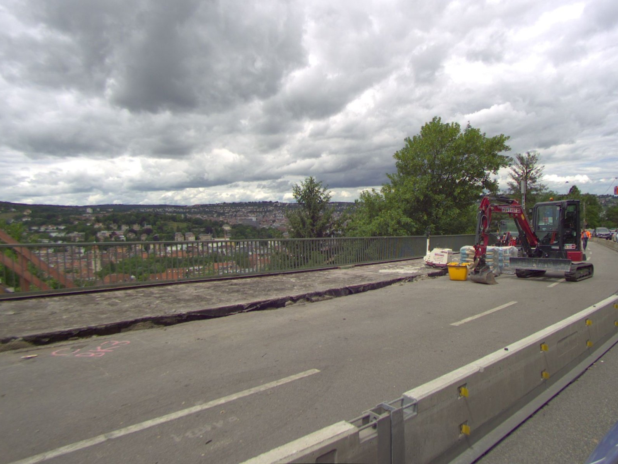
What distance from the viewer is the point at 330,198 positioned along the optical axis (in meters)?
32.7

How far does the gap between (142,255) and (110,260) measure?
67 centimetres

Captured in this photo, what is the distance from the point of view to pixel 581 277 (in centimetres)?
1144

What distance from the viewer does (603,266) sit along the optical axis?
15186 millimetres

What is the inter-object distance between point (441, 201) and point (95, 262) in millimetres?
21551

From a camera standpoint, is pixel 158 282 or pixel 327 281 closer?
pixel 158 282

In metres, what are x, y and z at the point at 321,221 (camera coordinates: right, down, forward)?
(1.00, -0.82, 30.73)

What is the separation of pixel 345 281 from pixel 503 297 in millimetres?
4009

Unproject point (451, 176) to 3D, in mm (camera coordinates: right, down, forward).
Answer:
(9909, -3710, 26185)

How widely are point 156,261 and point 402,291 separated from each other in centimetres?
606

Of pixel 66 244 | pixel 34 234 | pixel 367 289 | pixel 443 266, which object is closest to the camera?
pixel 66 244

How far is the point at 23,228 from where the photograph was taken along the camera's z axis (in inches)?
1144

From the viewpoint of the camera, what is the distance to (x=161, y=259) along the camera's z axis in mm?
9534

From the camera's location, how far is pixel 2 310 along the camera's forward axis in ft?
22.6

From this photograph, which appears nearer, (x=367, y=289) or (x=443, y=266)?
(x=367, y=289)

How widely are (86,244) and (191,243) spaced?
2.38 m

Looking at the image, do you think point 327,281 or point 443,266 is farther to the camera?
point 443,266

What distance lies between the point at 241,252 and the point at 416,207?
1808 centimetres

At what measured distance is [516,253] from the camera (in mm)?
13523

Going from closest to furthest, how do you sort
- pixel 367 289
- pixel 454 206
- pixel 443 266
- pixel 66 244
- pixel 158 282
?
1. pixel 66 244
2. pixel 158 282
3. pixel 367 289
4. pixel 443 266
5. pixel 454 206

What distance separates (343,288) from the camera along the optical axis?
9.92m

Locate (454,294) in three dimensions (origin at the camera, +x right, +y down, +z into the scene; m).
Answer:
(3.46, 1.43, 8.97)

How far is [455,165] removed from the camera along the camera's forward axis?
29.2m
